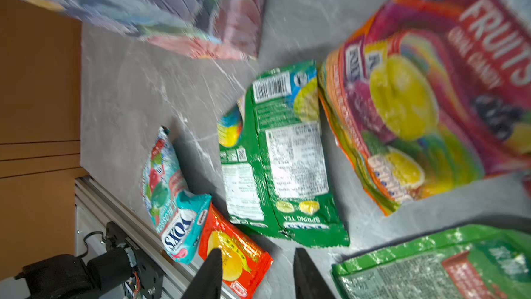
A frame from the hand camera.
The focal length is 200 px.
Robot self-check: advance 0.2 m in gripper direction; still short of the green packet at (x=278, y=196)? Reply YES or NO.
NO
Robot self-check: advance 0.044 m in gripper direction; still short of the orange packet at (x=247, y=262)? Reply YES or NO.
YES
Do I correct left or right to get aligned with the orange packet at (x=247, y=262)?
left
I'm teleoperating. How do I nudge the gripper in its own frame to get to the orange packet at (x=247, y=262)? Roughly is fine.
left: 1 cm / down: 13 cm / forward: 9 cm
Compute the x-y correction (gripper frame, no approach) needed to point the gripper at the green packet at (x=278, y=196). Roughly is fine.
right: 2 cm / down: 4 cm
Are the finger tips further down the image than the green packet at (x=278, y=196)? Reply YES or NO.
YES
